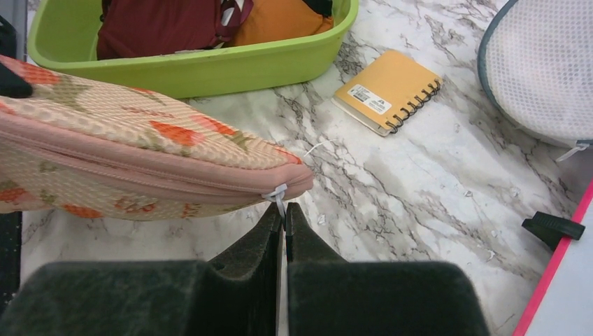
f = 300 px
The spot at pixel (487, 132) or the peach laundry bag at (140, 157): which one is nearer the camera?
The peach laundry bag at (140, 157).
Find the real distance, not the image one, between the peach laundry bag at (140, 157) and the spot at pixel (495, 287).
Approximately 0.285 m.
depth from camera for the spot at pixel (245, 227)
Approximately 0.285 m.
